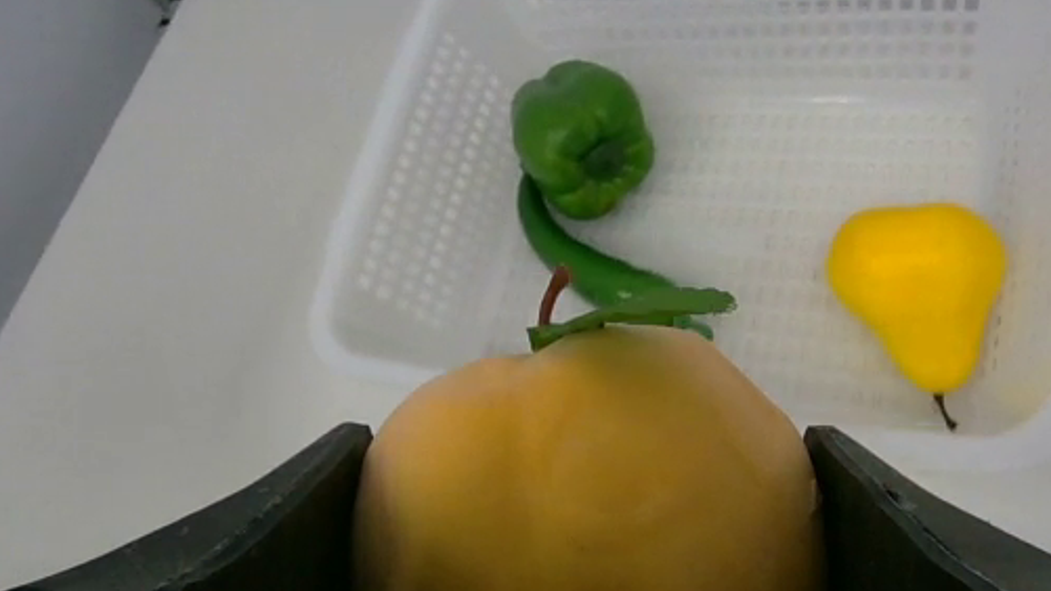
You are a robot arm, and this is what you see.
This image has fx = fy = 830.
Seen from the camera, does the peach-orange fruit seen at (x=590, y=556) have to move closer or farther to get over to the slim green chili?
farther

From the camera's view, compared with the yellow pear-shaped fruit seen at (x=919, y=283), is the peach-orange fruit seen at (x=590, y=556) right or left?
left

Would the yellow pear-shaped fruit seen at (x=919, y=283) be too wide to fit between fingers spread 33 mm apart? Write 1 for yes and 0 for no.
1

